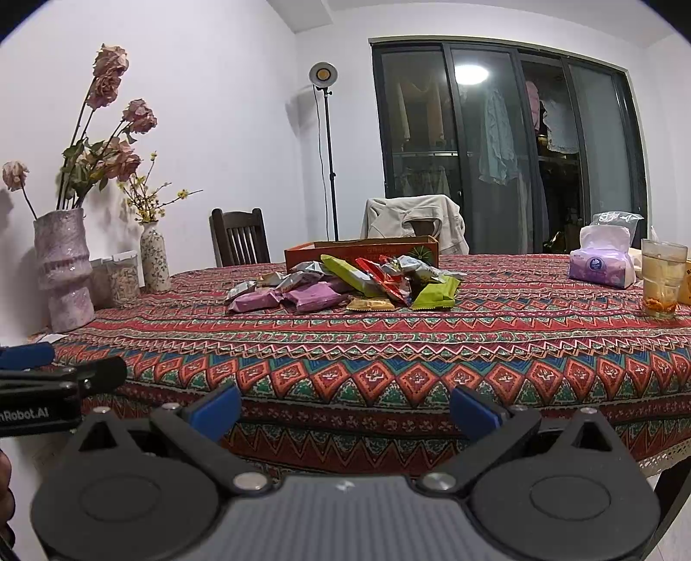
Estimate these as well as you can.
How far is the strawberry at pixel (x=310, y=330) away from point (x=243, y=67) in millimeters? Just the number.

strawberry not visible

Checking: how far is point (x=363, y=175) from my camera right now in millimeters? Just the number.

2122

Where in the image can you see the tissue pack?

(x=603, y=261)

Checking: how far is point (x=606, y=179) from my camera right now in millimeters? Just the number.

1771

